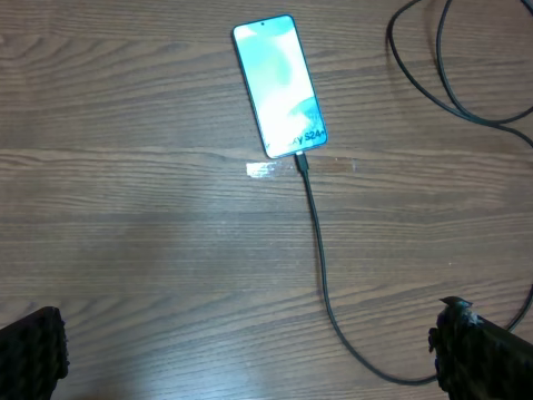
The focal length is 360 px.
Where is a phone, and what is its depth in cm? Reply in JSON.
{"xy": [269, 52], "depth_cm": 41.4}
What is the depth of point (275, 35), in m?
0.41
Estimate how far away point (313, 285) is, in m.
0.42
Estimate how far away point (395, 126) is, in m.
0.44
